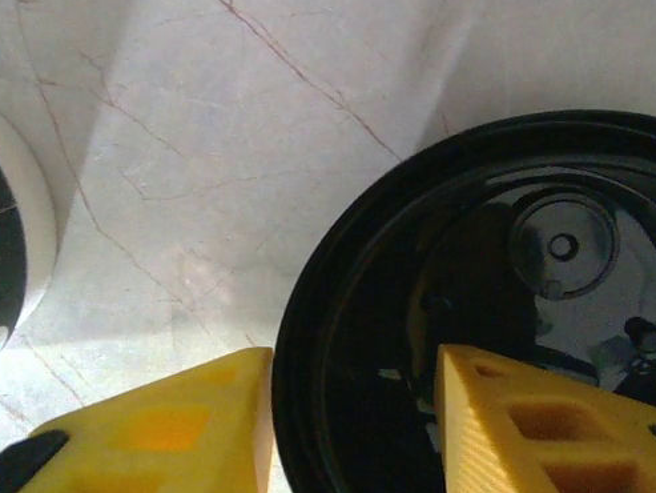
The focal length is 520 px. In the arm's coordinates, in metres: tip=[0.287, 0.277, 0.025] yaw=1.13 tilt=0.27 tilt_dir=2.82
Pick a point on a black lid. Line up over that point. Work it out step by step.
Black lid: at (594, 247)
Going straight down, the gripper lands at: (354, 374)
Error right in the image ≈ 0.043 m
Error up in the image ≈ 0.022 m
Image right, in the arm's axes = (cos(yaw), sin(yaw)) = (cos(1.13), sin(1.13)) = (0.427, 0.904)
Image up, in the arm's axes = (-sin(yaw), cos(yaw)) = (-0.904, 0.427)
Move = error right * image right + error up * image up = 0.043 * (0.427, 0.904) + 0.022 * (-0.904, 0.427) = (-0.002, 0.048) m
Goal = tip + move = (0.287, 0.277) + (-0.002, 0.048) = (0.285, 0.325) m
Length of the move = sqrt((-0.002)^2 + 0.048^2) = 0.048 m
Lined up before the move (within 0.02 m)? 0.048 >= 0.02, so no
